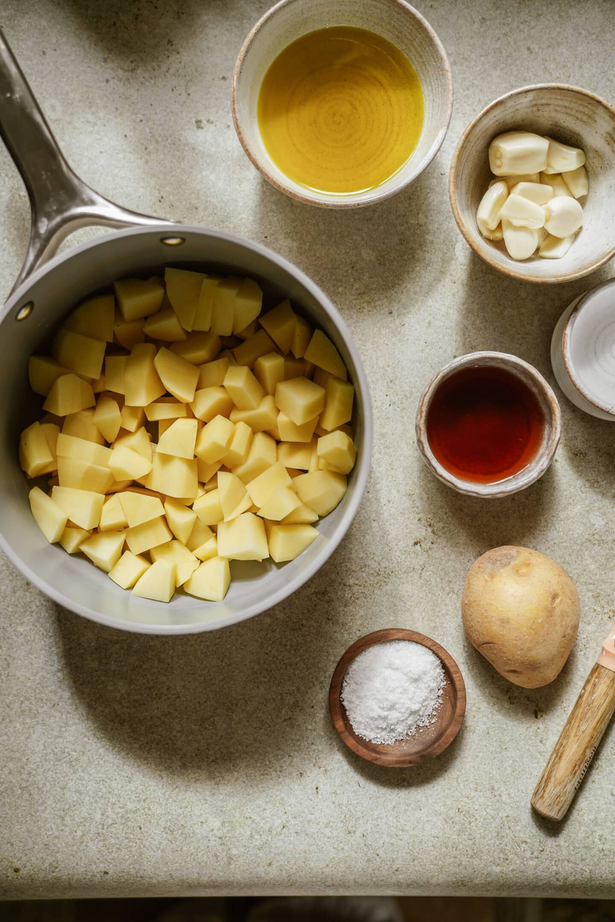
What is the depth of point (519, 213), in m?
0.624
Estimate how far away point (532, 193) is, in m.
0.628
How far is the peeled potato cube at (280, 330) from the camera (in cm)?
60.8
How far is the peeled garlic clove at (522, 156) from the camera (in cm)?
62.5
